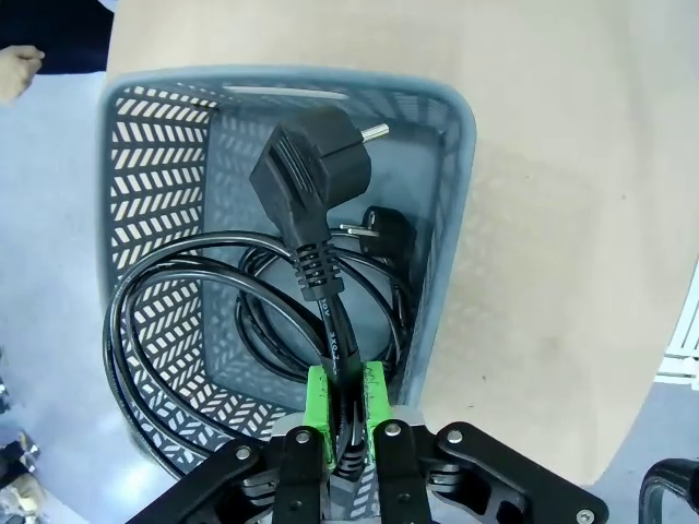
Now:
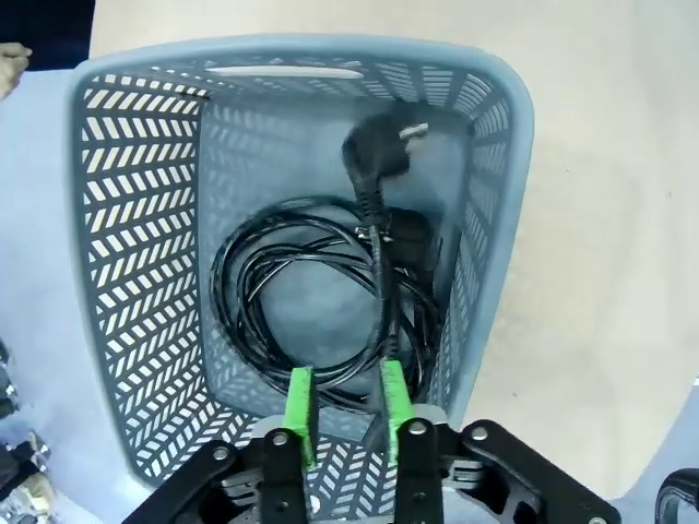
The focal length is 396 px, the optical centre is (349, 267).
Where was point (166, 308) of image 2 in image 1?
[173, 293]
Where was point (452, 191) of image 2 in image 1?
[426, 193]
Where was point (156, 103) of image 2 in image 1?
[174, 112]
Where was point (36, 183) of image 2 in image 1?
[36, 184]
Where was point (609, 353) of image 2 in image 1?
[571, 341]
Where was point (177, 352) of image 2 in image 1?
[181, 334]
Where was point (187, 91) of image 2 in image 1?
[200, 103]
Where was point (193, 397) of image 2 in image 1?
[193, 379]
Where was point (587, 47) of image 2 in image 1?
[548, 69]
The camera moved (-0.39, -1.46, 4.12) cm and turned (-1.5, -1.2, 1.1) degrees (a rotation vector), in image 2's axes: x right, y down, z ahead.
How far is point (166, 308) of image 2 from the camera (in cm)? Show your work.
In image 1: (173, 293)
Lens distortion: too large to triangulate
Depth ≈ 27.9 cm
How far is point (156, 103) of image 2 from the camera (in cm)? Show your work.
In image 1: (174, 112)
Lens distortion: too large to triangulate
Depth ≈ 21.8 cm
